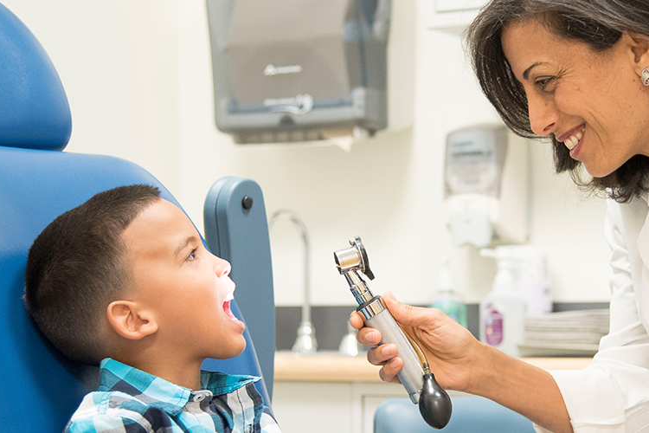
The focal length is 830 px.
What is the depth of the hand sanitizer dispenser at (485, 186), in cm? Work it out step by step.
Edge pixels: (484, 123), (484, 247)
True size ~ 32.4 cm
Size in the image = 247 - 123 = 124 px
Depth = focal length * true size / size in the image = 830 * 32.4 / 124 = 216.9 cm
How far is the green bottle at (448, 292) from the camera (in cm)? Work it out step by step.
Edge pixels: (442, 259), (466, 327)
True size ~ 19.4 cm
Size in the image = sqrt((466 - 442)**2 + (327 - 259)**2) = 72 px
Depth = focal length * true size / size in the image = 830 * 19.4 / 72 = 223.6 cm
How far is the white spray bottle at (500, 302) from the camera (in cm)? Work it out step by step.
Edge pixels: (503, 247), (503, 352)
True size ~ 26.4 cm
Size in the image = 352 - 247 = 105 px
Depth = focal length * true size / size in the image = 830 * 26.4 / 105 = 208.7 cm
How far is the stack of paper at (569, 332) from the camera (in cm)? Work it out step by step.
Edge pixels: (524, 332), (609, 332)
True size ~ 19.7 cm
Size in the image = 609 - 524 = 85 px
Depth = focal length * true size / size in the image = 830 * 19.7 / 85 = 192.4 cm
